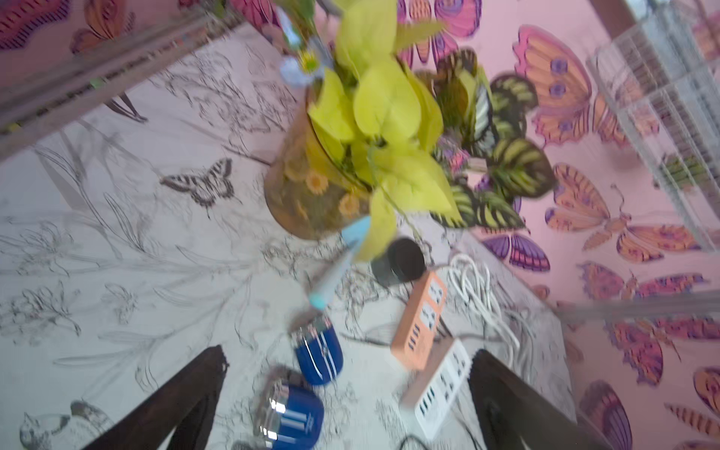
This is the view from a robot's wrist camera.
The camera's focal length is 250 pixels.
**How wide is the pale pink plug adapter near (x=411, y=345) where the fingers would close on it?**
59 mm

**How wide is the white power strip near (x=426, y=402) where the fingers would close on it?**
66 mm

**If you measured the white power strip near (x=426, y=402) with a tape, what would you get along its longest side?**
161 mm

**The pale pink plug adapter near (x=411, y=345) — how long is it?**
162 mm

